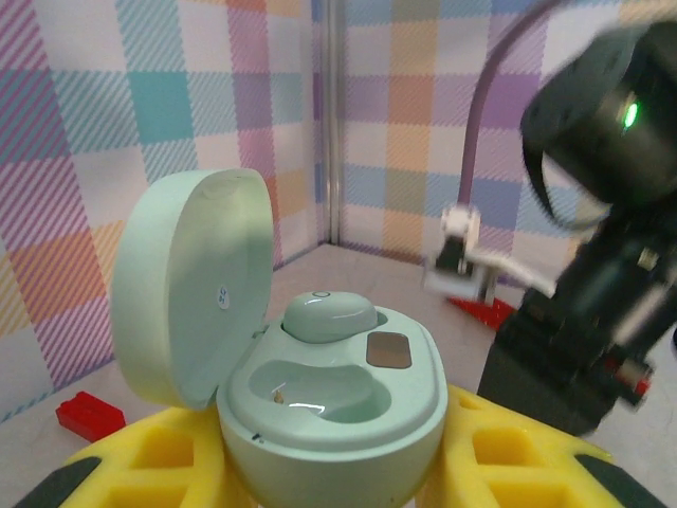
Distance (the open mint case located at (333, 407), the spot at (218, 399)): 1.9 cm
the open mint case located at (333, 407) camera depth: 6.7 cm
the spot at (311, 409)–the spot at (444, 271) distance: 20.0 cm
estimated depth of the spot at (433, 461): 6.5 cm
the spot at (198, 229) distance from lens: 7.1 cm
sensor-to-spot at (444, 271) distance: 25.3 cm
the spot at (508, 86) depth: 68.5 cm
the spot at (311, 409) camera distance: 6.7 cm
